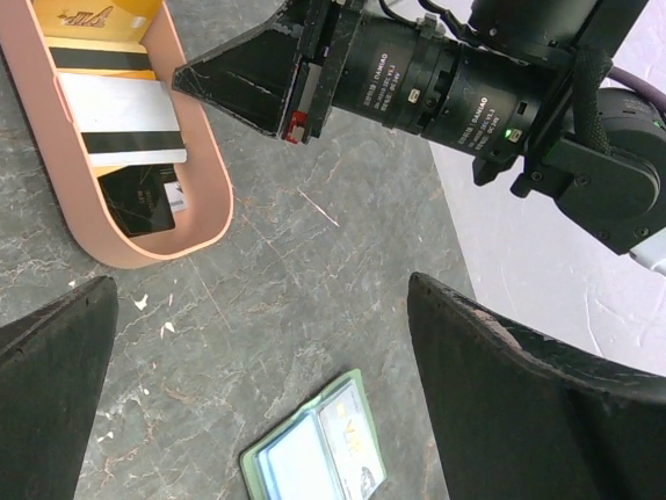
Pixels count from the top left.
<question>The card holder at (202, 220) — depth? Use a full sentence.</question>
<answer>The card holder at (202, 220) appears at a camera distance of 33.1 cm.</answer>
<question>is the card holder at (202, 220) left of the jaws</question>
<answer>Yes.</answer>
